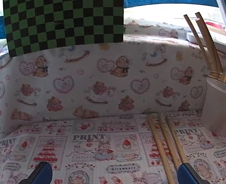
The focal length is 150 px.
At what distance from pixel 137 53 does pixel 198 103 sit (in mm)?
188

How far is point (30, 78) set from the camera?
226mm

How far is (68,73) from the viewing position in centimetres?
23.3

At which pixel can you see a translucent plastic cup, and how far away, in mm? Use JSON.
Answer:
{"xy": [224, 108], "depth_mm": 208}

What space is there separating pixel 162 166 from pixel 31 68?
25.1cm

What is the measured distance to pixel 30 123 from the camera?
25.9 cm

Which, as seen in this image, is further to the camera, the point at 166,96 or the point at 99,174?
the point at 166,96

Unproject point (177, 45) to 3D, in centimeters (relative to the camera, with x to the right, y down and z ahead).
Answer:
(11.2, -8.6, 23.8)

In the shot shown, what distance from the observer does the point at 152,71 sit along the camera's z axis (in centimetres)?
25.6

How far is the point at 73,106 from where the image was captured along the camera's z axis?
0.262 metres

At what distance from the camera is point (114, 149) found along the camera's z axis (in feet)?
0.684

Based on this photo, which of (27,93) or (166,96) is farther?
(166,96)

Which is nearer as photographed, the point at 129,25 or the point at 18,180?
the point at 18,180

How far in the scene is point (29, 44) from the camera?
18.4cm

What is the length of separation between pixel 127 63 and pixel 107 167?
162mm

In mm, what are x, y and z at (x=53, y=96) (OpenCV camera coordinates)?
(-104, 5, 246)

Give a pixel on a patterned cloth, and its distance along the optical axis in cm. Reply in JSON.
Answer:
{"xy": [90, 176], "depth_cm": 16.4}

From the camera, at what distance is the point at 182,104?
293 millimetres

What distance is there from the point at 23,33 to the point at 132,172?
24.4cm
